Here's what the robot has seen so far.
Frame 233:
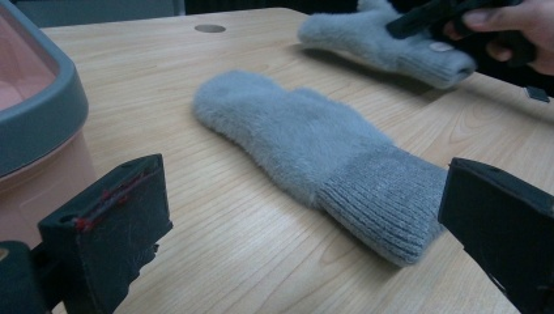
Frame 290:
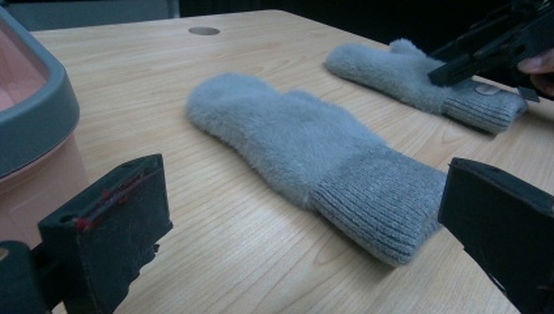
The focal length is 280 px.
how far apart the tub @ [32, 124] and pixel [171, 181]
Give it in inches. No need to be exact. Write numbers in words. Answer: four inches
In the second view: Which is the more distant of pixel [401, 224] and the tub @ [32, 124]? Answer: pixel [401, 224]
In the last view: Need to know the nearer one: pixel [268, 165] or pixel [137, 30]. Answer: pixel [268, 165]
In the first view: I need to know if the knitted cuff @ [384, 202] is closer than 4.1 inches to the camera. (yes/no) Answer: no
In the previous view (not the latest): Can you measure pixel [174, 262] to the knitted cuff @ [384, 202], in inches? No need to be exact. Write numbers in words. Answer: four inches
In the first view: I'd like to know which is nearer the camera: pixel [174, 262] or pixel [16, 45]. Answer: pixel [174, 262]
